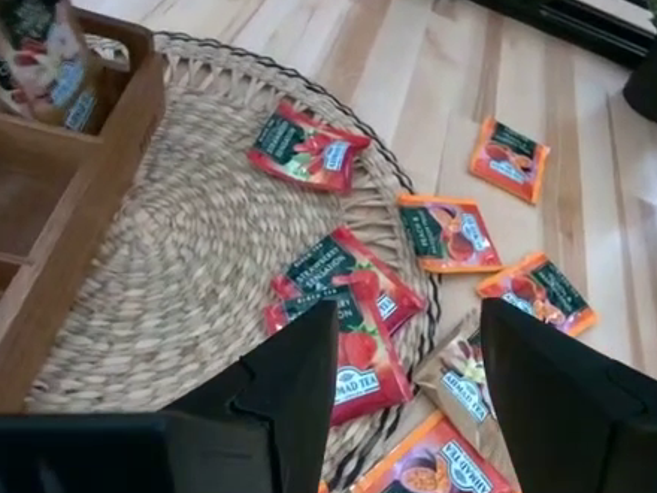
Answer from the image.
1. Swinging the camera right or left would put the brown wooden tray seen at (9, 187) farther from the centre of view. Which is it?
right
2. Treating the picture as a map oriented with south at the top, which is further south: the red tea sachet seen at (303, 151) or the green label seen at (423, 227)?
the red tea sachet
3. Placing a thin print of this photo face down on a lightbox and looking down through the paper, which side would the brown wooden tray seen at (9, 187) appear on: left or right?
right
